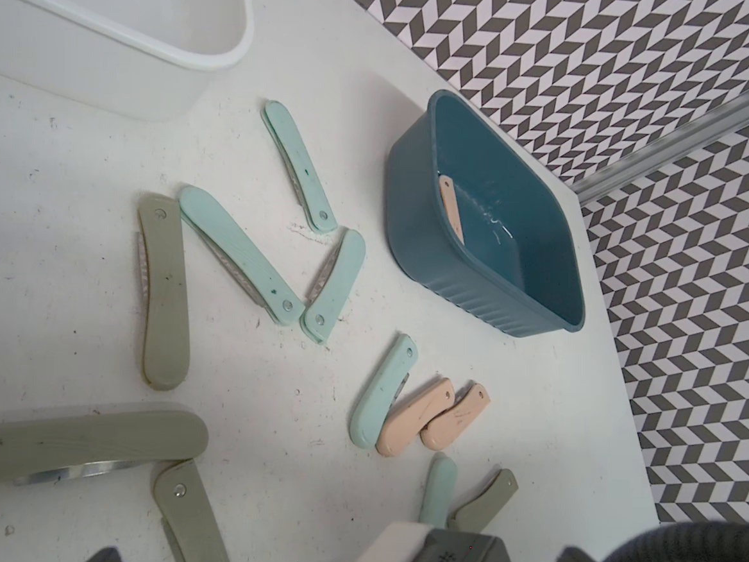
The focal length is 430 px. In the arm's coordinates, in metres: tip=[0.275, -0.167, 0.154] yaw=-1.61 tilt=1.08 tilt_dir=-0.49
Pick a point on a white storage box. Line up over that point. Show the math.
White storage box: at (144, 13)
Spot straight below the gripper: (124, 547)
Gap right in the image ≈ -0.048 m (measured parallel to the ground, though from here the point appears right of the landing spot)
Gap up in the image ≈ 0.287 m
Image right, in the arm's axes = (cos(yaw), sin(yaw)) = (cos(-1.61), sin(-1.61)) = (-0.039, -0.999)
Image up, in the arm's axes = (-sin(yaw), cos(yaw)) = (0.999, -0.039)
Move = gap right · image right + gap up · image up = -0.048 · (-0.039, -0.999) + 0.287 · (0.999, -0.039) = (0.289, 0.037) m
New position = tip + move = (0.275, -0.167) + (0.289, 0.037) = (0.564, -0.130) m
Distance to move = √(0.289² + 0.037²) = 0.291 m
Already lined up (within 0.02 m)? 0.291 ≥ 0.02, so no
